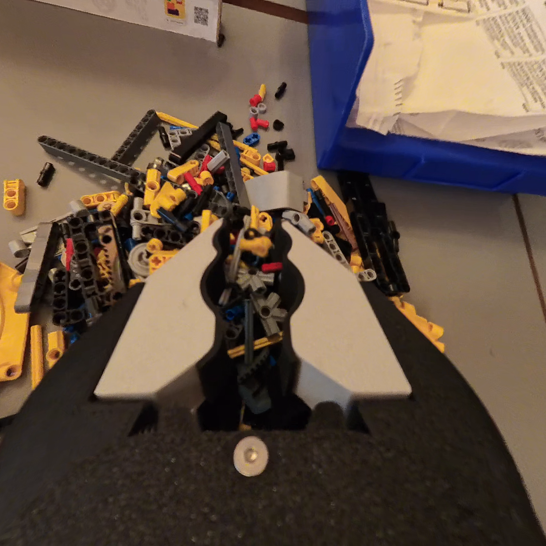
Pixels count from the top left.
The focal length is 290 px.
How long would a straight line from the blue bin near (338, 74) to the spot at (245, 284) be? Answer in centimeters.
14.4 cm
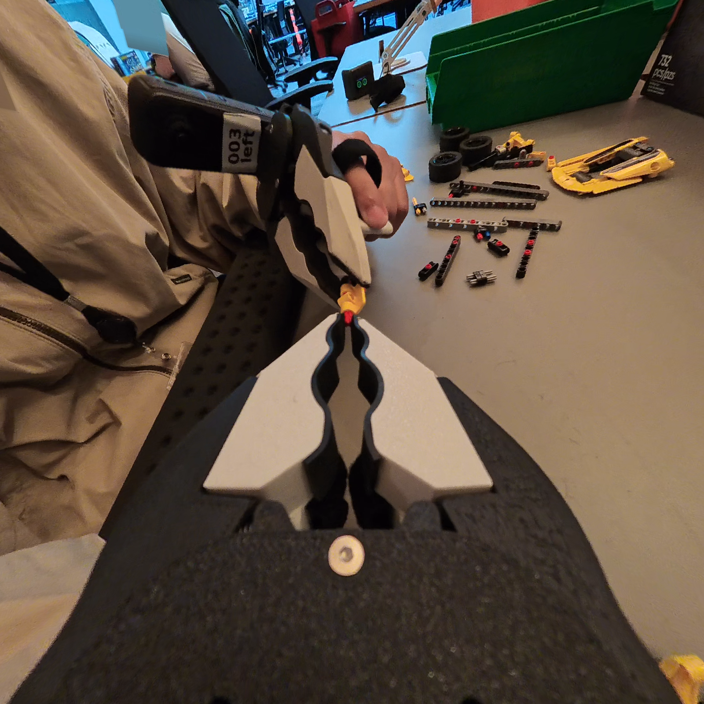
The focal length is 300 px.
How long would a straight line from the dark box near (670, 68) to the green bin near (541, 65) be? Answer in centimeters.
15.6 cm
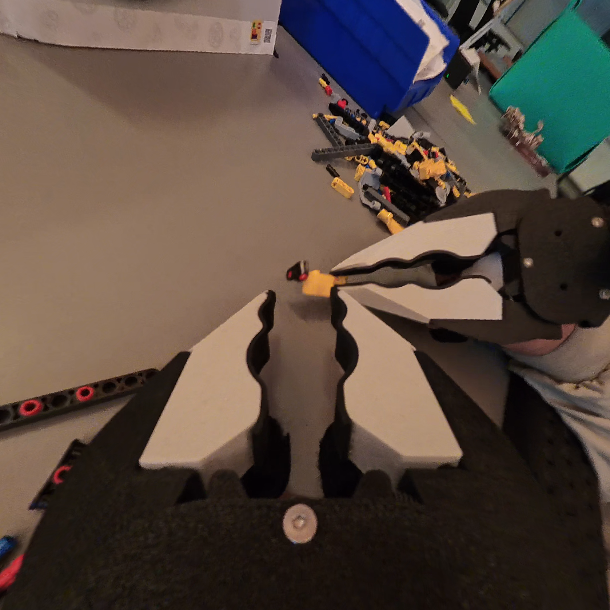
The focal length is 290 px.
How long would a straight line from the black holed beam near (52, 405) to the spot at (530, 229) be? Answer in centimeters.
24.8 cm
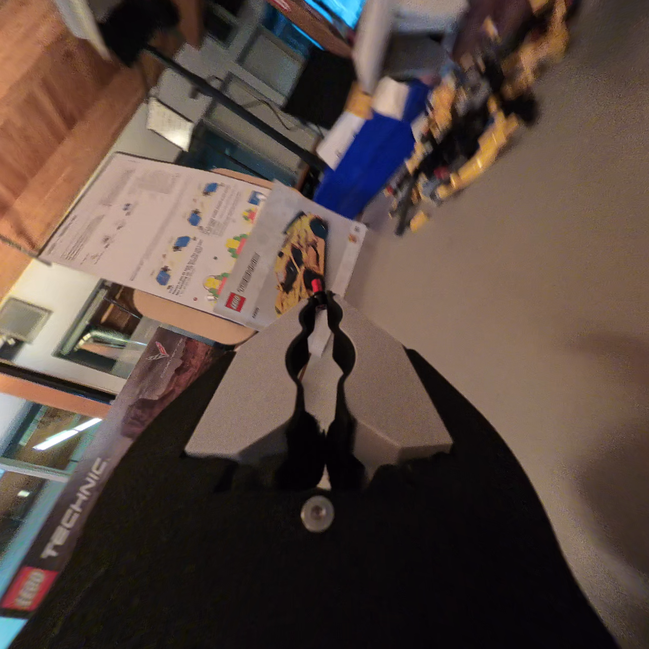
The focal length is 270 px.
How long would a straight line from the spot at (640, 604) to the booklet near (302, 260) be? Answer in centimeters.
46.9 cm
